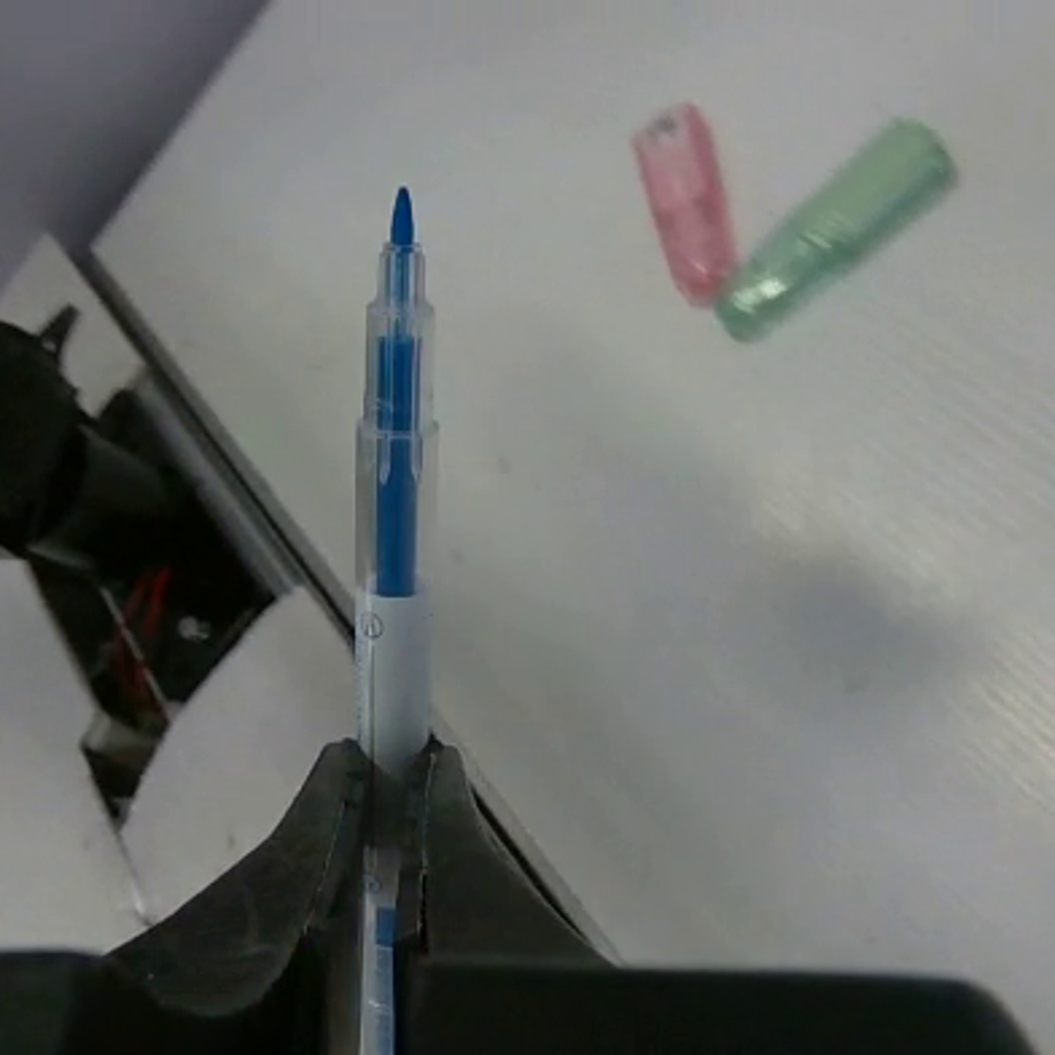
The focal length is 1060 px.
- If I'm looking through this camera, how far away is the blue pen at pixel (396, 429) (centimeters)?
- Approximately 12.3 centimeters.
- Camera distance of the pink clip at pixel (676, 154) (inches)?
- Approximately 15.4 inches.
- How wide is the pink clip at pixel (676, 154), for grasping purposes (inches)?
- Approximately 1.0 inches.
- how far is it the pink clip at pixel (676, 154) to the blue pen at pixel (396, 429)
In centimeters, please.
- Approximately 32.3 centimeters.
